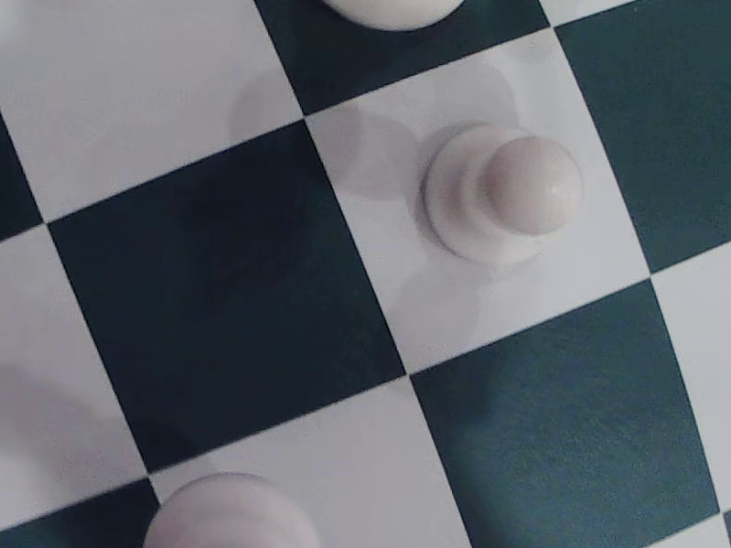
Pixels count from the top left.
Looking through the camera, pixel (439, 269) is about 147 mm away.
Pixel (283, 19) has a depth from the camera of 145 mm.
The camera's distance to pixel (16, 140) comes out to 143 mm.
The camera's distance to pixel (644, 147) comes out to 149 mm.
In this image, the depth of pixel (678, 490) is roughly 151 mm.
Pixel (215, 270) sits 145 mm from the camera.
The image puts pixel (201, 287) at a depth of 145 mm.
